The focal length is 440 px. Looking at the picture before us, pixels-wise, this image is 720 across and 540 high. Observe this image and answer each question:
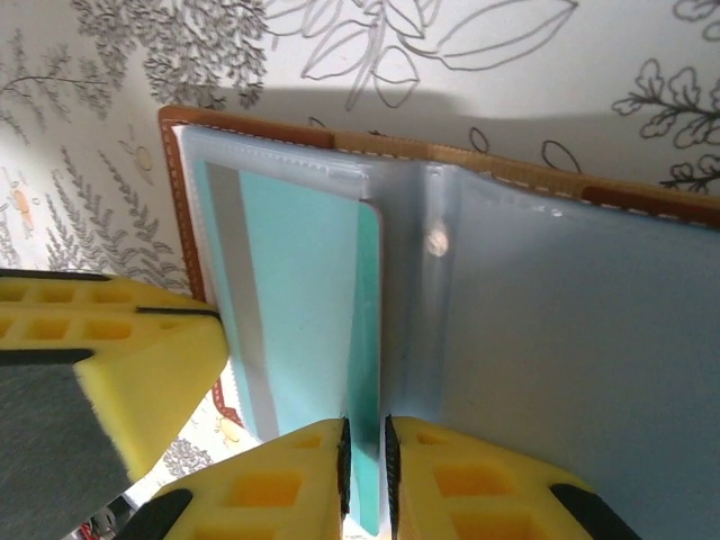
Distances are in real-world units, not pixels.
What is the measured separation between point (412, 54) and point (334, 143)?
0.91 inches

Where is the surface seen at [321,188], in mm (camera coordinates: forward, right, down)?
(77, -7, -14)

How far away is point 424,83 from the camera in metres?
0.074

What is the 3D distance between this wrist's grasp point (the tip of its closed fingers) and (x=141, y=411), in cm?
5.3

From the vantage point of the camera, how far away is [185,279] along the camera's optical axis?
0.145 meters

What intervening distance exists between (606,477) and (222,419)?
135mm

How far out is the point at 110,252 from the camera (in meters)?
0.171

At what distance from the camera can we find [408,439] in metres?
0.079

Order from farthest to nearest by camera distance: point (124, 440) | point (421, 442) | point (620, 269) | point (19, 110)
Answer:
point (19, 110) → point (124, 440) → point (421, 442) → point (620, 269)

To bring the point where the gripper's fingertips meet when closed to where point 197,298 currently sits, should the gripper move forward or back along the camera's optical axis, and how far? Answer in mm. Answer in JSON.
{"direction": "forward", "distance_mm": 46}

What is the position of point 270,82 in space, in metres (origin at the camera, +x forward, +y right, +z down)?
(0.094, -0.020, -0.040)

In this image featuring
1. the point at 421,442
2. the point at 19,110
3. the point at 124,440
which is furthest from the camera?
the point at 19,110

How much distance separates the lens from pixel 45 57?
147 millimetres

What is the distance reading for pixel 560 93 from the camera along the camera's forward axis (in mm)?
63

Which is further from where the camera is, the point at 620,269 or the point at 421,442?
the point at 421,442

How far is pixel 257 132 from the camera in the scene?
101mm

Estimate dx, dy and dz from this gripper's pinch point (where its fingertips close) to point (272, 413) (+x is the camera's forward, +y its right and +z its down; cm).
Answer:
(2.7, -2.6, 0.4)

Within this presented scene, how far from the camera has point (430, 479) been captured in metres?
0.066

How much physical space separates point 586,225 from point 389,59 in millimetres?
44

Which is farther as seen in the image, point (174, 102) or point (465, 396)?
point (174, 102)

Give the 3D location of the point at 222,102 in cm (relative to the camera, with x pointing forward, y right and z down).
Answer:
(10.5, -3.4, -4.0)

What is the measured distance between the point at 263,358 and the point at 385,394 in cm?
3.8

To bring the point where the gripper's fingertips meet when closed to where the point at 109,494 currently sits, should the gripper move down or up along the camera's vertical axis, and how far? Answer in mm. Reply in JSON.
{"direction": "down", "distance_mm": 17}

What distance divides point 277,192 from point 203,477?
0.167 ft

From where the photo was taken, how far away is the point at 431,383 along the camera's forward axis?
0.283ft

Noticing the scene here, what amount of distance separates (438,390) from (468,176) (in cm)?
4.2

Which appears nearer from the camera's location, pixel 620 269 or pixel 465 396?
pixel 620 269
